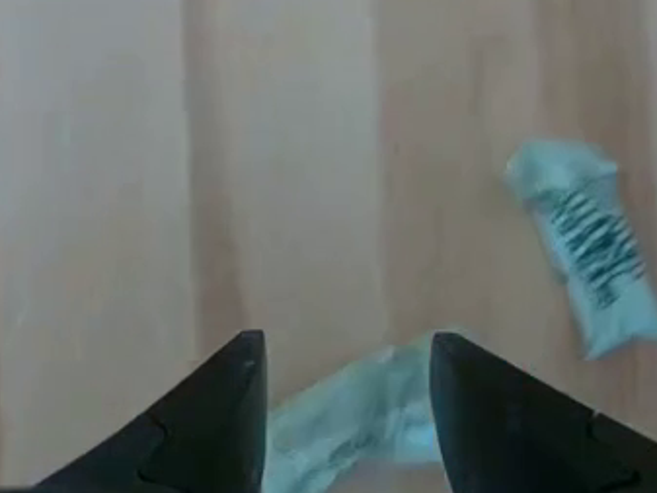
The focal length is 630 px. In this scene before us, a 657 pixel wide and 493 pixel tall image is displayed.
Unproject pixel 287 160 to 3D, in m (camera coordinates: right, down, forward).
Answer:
(-0.010, -0.020, 0.151)

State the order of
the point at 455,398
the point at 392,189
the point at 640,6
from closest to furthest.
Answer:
the point at 455,398
the point at 392,189
the point at 640,6

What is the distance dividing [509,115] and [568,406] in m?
0.105

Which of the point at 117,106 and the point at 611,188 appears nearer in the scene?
the point at 117,106

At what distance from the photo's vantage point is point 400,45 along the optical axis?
0.159 m

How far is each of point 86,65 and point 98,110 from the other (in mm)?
10

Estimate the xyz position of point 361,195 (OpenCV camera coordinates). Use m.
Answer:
(0.008, -0.012, 0.155)

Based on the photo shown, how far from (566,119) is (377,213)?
0.193 ft

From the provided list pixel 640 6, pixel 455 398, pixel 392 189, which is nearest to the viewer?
pixel 455 398

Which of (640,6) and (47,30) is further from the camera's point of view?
(640,6)

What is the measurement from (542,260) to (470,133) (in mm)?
38

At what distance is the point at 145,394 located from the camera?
141mm

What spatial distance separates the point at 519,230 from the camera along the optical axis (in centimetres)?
16.6

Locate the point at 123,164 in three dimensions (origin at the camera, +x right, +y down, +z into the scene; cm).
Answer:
(-4.6, -1.9, 14.1)

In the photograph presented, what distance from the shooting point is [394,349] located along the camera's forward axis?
0.513 ft

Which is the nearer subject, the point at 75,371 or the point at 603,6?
the point at 75,371

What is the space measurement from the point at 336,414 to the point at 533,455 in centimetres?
8.4

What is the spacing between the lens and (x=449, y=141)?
0.162m

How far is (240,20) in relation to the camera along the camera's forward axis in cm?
14.9

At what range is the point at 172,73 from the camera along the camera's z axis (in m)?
0.144

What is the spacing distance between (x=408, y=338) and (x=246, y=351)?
69 millimetres

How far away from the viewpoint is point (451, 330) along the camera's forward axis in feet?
0.527

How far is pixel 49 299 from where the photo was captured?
0.136 m
